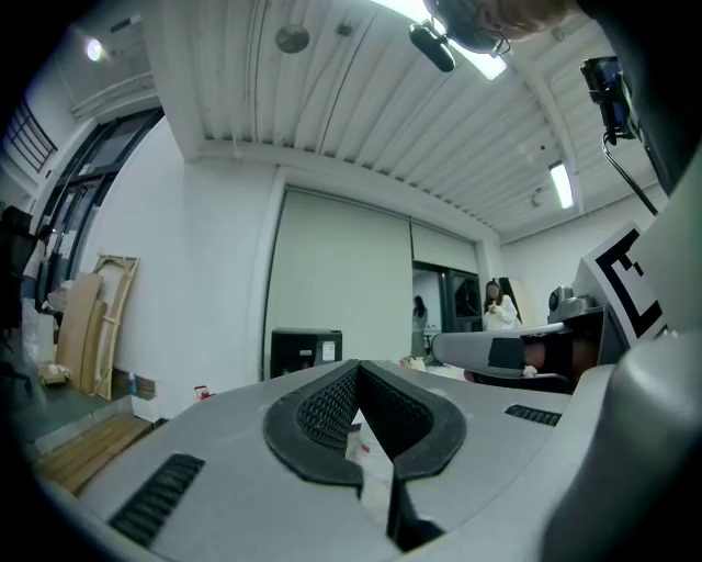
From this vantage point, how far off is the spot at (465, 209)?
Depth: 2.53 meters.

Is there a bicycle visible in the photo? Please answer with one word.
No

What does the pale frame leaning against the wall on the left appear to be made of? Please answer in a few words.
Wood

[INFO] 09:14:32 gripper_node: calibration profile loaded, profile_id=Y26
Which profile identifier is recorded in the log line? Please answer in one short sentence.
The recorded profile identifier is Y26.

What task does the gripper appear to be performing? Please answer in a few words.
Apparently holding a small, pale object

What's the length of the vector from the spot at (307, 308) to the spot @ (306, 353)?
Just about 0.80 meters.

